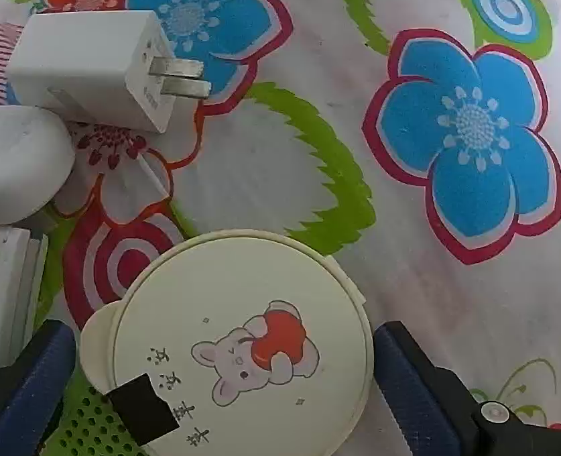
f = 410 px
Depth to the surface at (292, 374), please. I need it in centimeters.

Approx. 11 centimeters

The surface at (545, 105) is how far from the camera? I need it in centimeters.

Approx. 13 centimeters

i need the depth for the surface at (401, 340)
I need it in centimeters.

Approx. 10 centimeters

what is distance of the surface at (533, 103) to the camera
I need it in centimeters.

Approx. 13 centimeters

